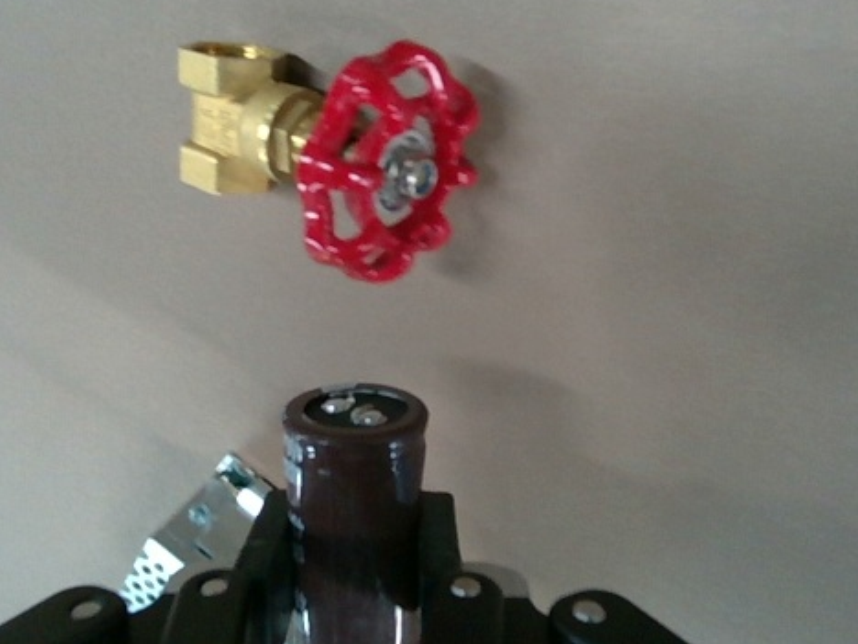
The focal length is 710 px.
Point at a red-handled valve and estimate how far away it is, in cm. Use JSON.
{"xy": [382, 147], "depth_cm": 13.8}
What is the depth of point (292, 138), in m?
0.161
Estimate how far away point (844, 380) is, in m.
0.161
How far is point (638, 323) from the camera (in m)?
0.174
